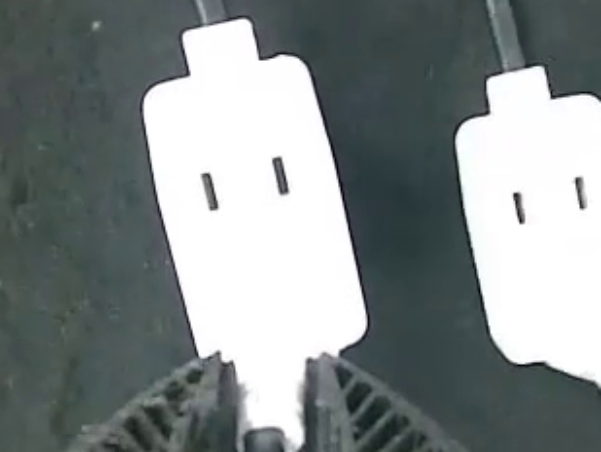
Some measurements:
Question: At what distance from the camera does the white outlet socket at (255, 228) appear?
1) 8.4 cm
2) 14.1 cm
3) 23.6 cm
Answer: 2)

Question: Compute the depth of the spot at pixel (302, 254) in camera coordinates.
1) 3.8 cm
2) 14.1 cm
3) 27.1 cm
4) 7.3 cm
Answer: 2)

Question: what is distance between the white two-prong plug at (275, 410) and the white outlet socket at (255, 228)
1) 2.9 cm
2) 1.0 cm
3) 1.7 cm
Answer: 1)

Question: How far is the spot at pixel (349, 139) from the spot at pixel (168, 125)?
1) 5.7 cm
2) 8.3 cm
3) 2.7 cm
4) 3.9 cm
Answer: 1)

Question: Could you check if the spot at pixel (349, 139) is closer to the camera than 40 cm?
1) No
2) Yes
Answer: 2)

Question: How much distance lies between the spot at pixel (53, 158) and the spot at pixel (37, 378), point to point?
1) 20.0 cm
2) 4.8 cm
3) 9.8 cm
Answer: 2)

Question: Compute the norm of the vector from the spot at pixel (61, 388) to the spot at pixel (32, 53).
1) 3.7 cm
2) 7.1 cm
3) 26.9 cm
4) 13.9 cm
Answer: 2)

Question: The spot at pixel (37, 378) or the spot at pixel (168, 125), which one's closer?
1) the spot at pixel (168, 125)
2) the spot at pixel (37, 378)
Answer: 1)

